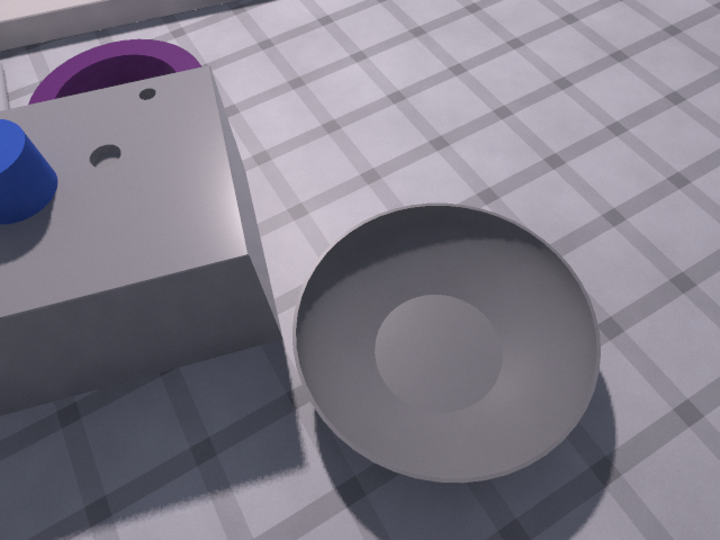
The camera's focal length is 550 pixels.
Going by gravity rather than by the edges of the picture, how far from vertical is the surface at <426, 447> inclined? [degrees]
55
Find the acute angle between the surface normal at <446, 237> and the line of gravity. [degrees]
41
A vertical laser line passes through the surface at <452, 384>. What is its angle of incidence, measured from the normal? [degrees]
0
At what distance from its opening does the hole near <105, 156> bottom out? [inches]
0.2
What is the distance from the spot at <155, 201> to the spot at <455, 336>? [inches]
5.7
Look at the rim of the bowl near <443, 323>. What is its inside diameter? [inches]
4.9
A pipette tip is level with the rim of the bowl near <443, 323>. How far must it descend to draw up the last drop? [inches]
1.1
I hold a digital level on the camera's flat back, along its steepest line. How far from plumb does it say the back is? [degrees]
59
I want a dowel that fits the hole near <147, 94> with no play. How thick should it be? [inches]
0.3
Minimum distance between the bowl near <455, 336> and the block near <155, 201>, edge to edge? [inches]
0.4
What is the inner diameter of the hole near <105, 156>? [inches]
0.5
